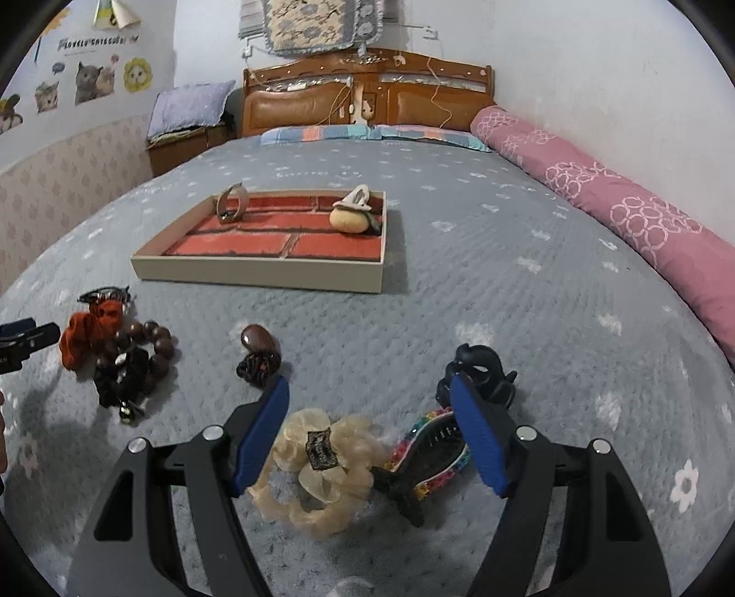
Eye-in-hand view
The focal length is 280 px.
Prompt: So how far is the blanket at pixel column 505, row 285 from the cream scrunchie at pixel column 317, row 464? Report lengths in metres. Round it.
Response: Just about 0.27 m.

Prompt: Find the depth of the surface at column 439, row 501. Report lengths in metres. Round it.
Response: Maybe 0.12 m.

Prompt: Tell me the distance from the camera to the blanket at pixel column 505, row 285. Report lengths in metres. Round it.
Response: The blanket at pixel column 505, row 285 sits about 0.29 m away.

Prompt: From the camera's point of view, which is nearer: the surface at column 297, row 169 or the surface at column 463, row 473?
Response: The surface at column 463, row 473 is nearer the lens.

Prompt: What's the camera depth reading for the cream scrunchie at pixel column 317, row 464? Report lengths in metres. Round it.
Response: Close to 0.13 m.

Prompt: How much is the distance from the surface at column 479, row 335 to the surface at column 463, row 473? Report lengths in metres. Round it.
Response: roughly 0.13 m

Prompt: What's the z-distance of the surface at column 554, row 366 from the camera? Report lengths in metres. Round it.
Response: Roughly 0.20 m.

Prompt: I want the one farther from the camera, the surface at column 406, row 397 or the surface at column 209, row 123.
Response: It's the surface at column 209, row 123.

